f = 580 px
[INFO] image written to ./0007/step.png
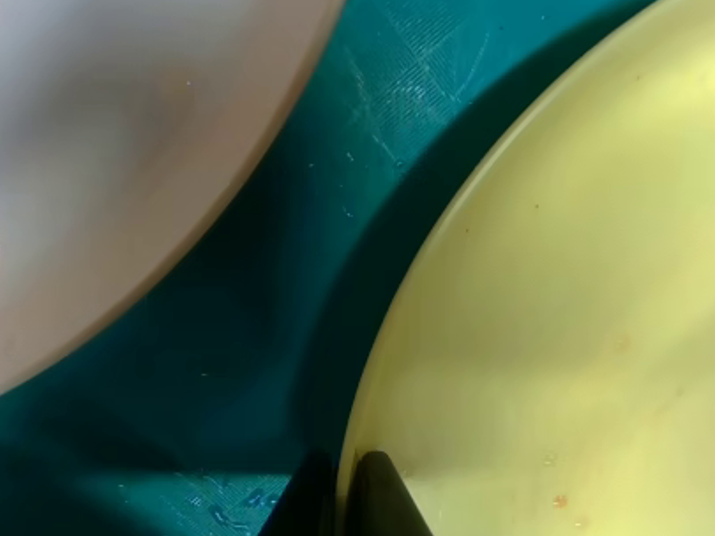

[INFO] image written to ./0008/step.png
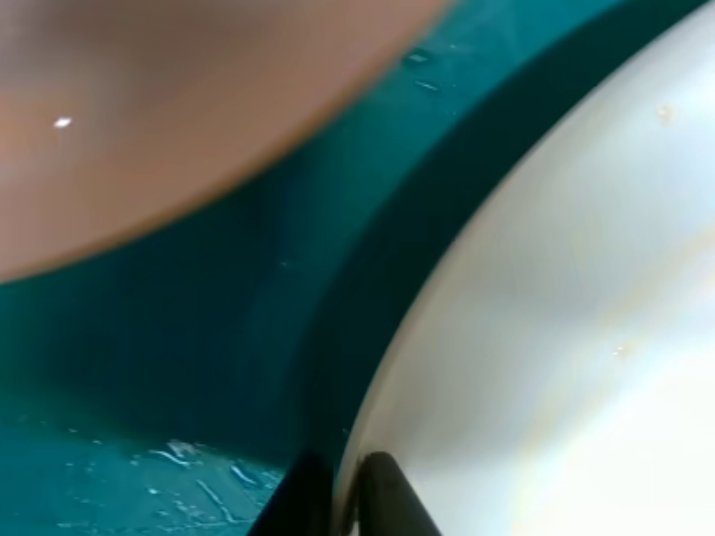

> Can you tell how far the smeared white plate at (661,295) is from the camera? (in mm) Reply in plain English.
The smeared white plate at (661,295) sits about 99 millimetres away.
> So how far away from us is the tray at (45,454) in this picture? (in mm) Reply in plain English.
That's 93 millimetres.
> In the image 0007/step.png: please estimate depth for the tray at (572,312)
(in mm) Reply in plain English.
Approximately 101 millimetres.
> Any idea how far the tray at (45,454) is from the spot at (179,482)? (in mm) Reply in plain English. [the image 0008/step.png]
About 22 millimetres apart.
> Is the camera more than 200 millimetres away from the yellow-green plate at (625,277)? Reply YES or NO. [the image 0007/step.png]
NO.
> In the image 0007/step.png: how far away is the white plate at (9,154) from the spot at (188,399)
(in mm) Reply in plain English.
Somewhere around 47 millimetres.
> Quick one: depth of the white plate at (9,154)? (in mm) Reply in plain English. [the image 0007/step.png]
The white plate at (9,154) sits about 83 millimetres away.
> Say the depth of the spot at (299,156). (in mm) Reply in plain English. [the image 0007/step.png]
About 92 millimetres.
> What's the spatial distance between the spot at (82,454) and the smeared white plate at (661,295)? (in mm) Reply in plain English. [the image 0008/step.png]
Around 102 millimetres, point to point.
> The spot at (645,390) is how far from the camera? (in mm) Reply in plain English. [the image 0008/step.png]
Close to 104 millimetres.
